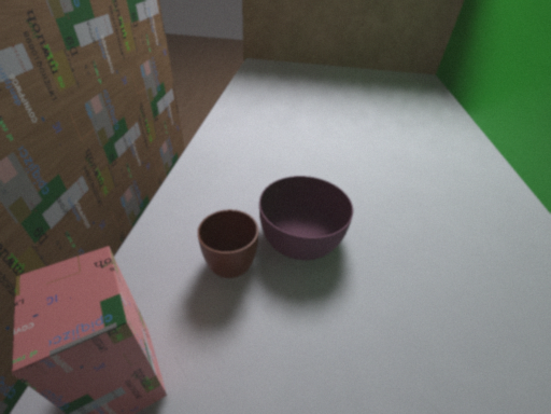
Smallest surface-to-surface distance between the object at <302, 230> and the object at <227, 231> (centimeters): 1.6
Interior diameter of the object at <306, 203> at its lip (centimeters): 14.3
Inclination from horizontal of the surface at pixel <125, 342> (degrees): 90
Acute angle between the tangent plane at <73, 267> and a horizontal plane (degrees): 0
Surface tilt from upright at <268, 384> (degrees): 90
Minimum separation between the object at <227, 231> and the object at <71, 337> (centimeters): 10.1
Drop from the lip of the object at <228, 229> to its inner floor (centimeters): 5.9
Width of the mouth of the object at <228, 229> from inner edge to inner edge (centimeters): 7.9
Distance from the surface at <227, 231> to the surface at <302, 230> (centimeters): 12.8
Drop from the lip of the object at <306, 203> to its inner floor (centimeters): 6.0
